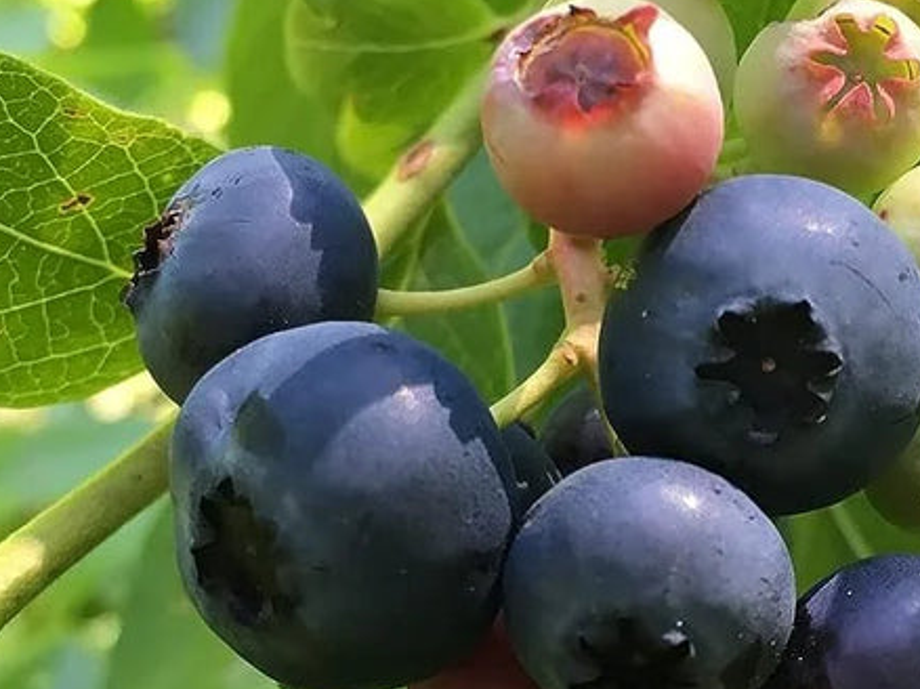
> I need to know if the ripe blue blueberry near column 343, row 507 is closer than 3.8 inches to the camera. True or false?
False
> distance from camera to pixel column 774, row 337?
5.1 inches
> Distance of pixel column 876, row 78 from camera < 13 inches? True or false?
True
